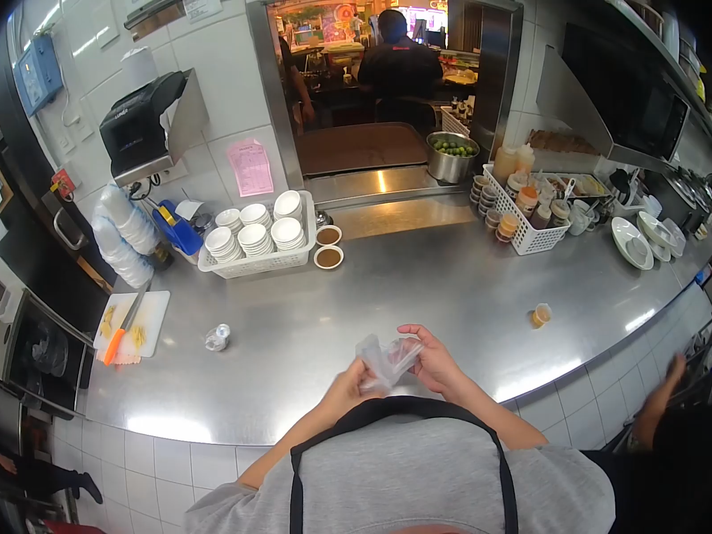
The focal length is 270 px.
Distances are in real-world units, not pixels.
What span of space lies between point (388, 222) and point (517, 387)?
57.1 centimetres

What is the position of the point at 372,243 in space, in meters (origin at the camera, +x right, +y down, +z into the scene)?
(0.045, -0.062, 0.732)

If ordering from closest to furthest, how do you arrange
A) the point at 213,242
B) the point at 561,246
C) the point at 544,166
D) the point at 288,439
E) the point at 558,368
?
the point at 288,439
the point at 558,368
the point at 213,242
the point at 561,246
the point at 544,166

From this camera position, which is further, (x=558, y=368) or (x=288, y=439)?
(x=558, y=368)

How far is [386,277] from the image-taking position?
25.53 inches

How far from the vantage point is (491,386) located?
48.9 centimetres

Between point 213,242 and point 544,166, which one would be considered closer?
point 213,242

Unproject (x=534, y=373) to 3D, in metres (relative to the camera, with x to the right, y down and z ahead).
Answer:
(0.399, 0.233, 0.477)

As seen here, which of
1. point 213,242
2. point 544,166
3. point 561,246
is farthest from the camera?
point 544,166

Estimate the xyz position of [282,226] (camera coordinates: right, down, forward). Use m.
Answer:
(-0.177, -0.097, 0.641)

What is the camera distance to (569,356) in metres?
0.48

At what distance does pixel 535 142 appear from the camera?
2.248ft

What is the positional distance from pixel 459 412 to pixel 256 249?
561 millimetres

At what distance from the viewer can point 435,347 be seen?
0.41 metres

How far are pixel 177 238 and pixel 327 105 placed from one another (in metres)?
1.74

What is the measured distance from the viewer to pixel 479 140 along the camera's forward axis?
30.43 inches

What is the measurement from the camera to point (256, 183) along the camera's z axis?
679 mm

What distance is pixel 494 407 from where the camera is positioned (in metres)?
0.32

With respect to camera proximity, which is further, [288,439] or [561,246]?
[561,246]

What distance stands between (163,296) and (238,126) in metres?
0.52

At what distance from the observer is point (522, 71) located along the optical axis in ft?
1.68

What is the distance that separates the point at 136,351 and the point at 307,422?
0.57 meters

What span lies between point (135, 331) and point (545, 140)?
1.40 m
